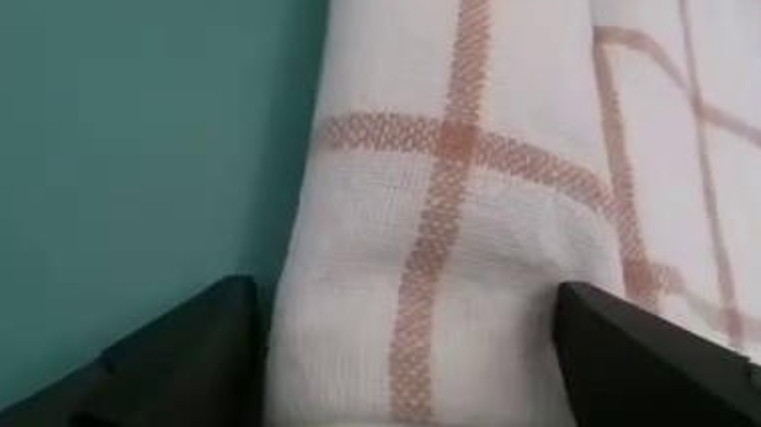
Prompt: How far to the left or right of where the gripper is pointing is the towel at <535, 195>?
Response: 22mm right.

